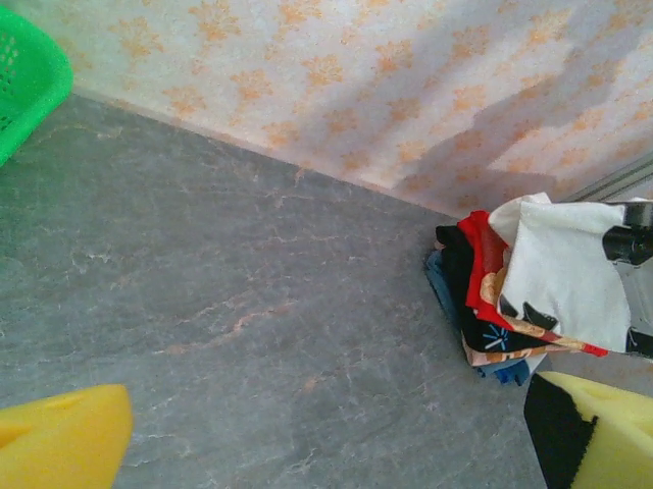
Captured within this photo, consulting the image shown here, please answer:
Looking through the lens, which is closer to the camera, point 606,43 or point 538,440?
point 538,440

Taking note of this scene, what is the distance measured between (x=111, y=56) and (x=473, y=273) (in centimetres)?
57.9

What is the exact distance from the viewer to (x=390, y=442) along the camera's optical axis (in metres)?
0.511

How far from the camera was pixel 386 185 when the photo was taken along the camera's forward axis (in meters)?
0.748

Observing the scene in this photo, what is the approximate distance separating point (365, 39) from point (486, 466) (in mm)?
611

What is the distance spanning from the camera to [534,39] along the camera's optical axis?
506 millimetres

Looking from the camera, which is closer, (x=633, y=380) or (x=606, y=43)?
(x=606, y=43)

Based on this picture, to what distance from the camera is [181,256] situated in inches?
18.73

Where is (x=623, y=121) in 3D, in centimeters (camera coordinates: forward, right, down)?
(65.3, 49.7, -20.4)

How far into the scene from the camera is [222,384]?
1.423ft

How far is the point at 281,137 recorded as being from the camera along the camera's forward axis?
61.5 centimetres

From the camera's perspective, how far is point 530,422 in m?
0.091

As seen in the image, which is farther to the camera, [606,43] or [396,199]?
[396,199]

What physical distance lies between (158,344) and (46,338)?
99 millimetres

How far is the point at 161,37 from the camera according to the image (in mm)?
461

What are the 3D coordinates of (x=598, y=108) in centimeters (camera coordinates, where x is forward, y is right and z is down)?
(62.1, 43.3, -21.4)

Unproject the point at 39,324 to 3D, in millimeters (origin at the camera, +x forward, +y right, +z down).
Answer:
(370, -263, 74)

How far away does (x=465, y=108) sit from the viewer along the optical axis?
1.971 feet

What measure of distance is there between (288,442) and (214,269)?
217 millimetres

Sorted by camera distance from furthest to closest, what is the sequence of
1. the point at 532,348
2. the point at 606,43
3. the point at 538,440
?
the point at 532,348 > the point at 606,43 > the point at 538,440

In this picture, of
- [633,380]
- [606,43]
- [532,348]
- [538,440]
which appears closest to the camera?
[538,440]

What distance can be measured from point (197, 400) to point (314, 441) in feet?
0.475

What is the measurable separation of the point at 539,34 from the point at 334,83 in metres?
0.264
